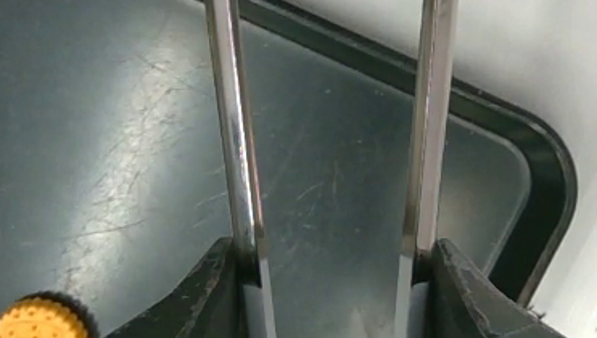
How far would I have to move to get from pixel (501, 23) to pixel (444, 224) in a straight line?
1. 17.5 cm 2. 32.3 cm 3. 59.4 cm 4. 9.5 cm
4.

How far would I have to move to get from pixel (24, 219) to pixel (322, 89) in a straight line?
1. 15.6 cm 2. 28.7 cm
1.

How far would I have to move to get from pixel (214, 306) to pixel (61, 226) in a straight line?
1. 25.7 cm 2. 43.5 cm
1.

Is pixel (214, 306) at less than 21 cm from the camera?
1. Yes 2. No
1.

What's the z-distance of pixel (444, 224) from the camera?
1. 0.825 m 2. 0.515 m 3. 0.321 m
3.

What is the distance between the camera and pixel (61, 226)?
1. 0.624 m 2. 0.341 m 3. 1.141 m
2.

